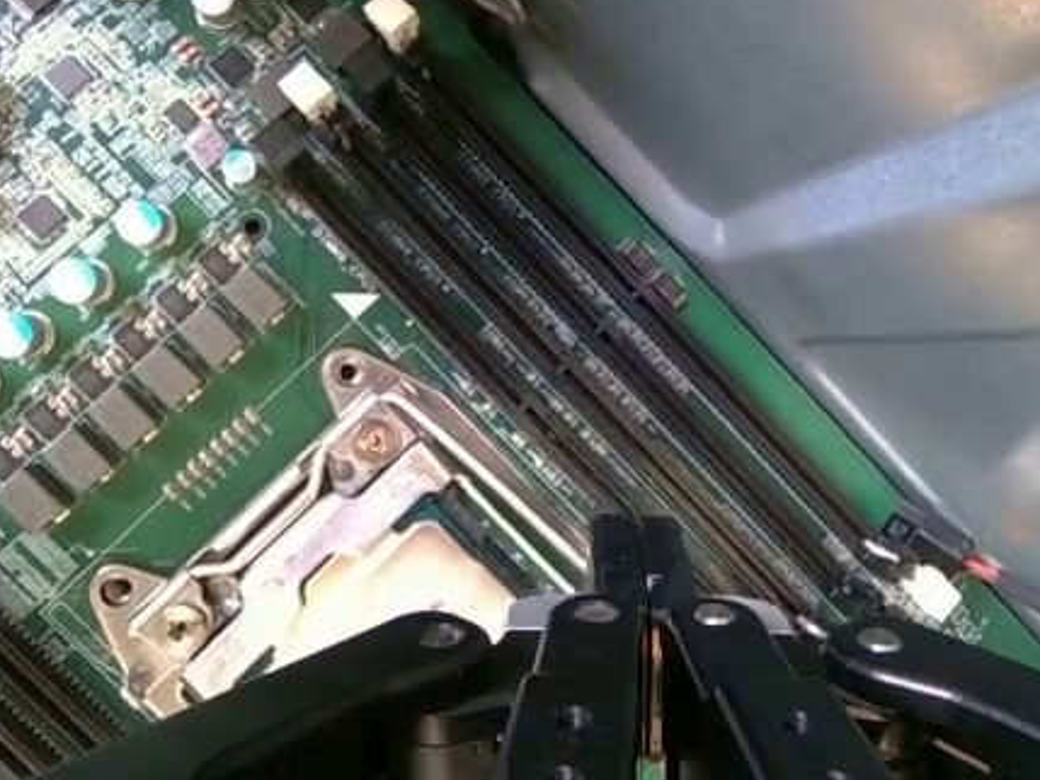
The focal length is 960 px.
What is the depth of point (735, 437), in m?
0.189
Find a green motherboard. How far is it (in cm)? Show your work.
Position in the image: (352, 241)
Edge pixels: (13, 631), (547, 117)
Span in the image = sqrt((547 - 13)^2 + (631 - 117)^2) = 741 px
Physical span ≈ 13.5 cm
Depth = focal length * physical span / span in the image = 960 * 13.5 / 741 = 17.5 cm
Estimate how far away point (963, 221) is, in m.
0.110
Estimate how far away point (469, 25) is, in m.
0.188
